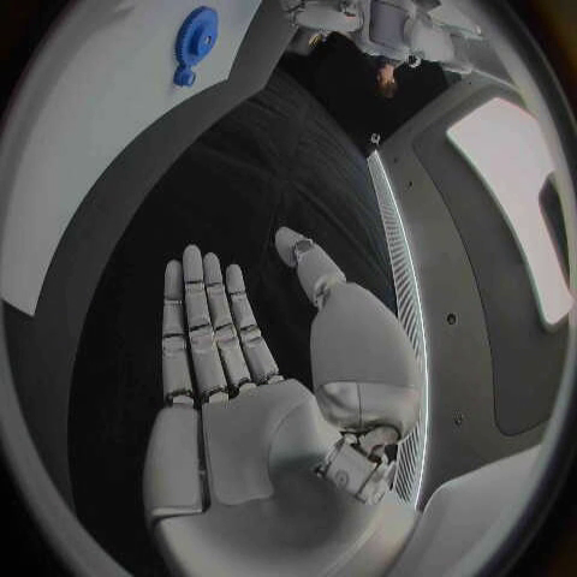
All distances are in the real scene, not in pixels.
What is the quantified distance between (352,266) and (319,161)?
29.97 inches

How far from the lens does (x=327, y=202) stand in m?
1.068

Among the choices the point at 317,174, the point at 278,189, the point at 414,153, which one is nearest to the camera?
the point at 278,189

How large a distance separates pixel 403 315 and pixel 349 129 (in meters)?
2.390

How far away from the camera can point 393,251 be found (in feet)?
5.167

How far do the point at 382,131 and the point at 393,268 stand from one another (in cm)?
193.3

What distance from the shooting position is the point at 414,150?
1.447 metres

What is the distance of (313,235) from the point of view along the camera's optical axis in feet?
2.856

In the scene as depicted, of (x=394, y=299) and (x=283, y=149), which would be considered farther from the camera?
(x=394, y=299)

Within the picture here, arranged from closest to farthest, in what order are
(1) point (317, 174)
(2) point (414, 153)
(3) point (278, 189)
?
1. (3) point (278, 189)
2. (1) point (317, 174)
3. (2) point (414, 153)

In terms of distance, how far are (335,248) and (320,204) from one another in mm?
255

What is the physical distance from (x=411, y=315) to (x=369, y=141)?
2.365 metres

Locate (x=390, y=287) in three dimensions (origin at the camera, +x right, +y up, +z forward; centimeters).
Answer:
(99.9, -1.1, 137.2)

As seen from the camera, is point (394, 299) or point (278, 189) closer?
point (278, 189)

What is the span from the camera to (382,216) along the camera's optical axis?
6.003 ft

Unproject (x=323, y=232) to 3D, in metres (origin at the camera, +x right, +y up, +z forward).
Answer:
(0.228, 0.261, 0.942)

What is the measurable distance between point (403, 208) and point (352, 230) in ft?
3.335

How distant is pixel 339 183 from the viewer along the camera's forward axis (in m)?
1.289

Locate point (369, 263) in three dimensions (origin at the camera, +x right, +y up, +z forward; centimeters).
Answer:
(67.9, 14.8, 121.2)

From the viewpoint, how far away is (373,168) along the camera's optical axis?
2178 mm

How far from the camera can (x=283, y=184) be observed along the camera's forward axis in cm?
85.2

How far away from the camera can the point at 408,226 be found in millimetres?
1452
